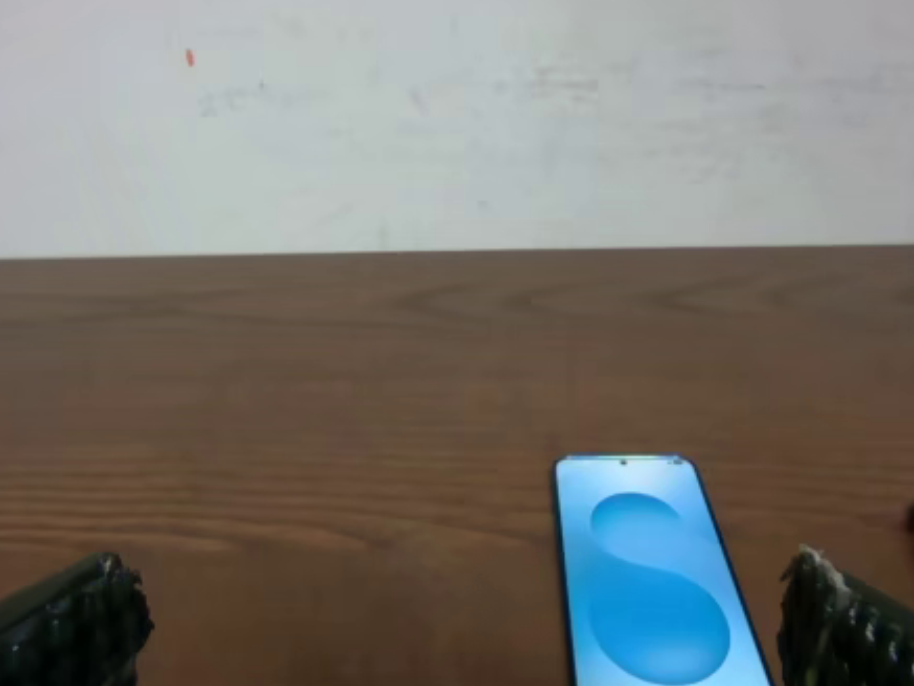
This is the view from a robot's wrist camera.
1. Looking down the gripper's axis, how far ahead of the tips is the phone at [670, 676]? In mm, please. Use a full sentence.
Moving straight along its axis, the tool tip reaches the level of the phone at [670, 676] after 110 millimeters.
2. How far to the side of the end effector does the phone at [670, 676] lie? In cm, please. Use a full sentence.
Centering the tool tip on the phone at [670, 676] calls for a sideways translation of 7.8 centimeters to the right.
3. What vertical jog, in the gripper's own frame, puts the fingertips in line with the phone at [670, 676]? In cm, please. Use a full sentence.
For the arm to point straight at the phone at [670, 676], its up/down shift in the gripper's own frame is 15.2 centimeters down.
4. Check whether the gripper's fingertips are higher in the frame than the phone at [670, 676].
Yes.
